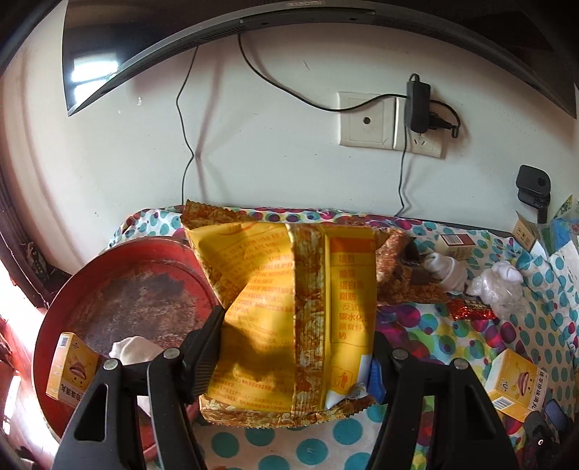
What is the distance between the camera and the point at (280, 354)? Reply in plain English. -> I'd estimate 80mm.
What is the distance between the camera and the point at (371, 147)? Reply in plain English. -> I'd estimate 298mm.
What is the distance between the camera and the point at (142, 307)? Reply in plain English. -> I'd estimate 246mm.
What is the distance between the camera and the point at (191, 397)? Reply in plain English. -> I'd estimate 60mm.
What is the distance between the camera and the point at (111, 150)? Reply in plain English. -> I'd estimate 379mm.
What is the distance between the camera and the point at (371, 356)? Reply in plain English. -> I'd estimate 78mm.
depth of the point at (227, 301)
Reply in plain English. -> That's 99mm.
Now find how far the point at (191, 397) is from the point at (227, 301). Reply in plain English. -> Straight line: 48mm.
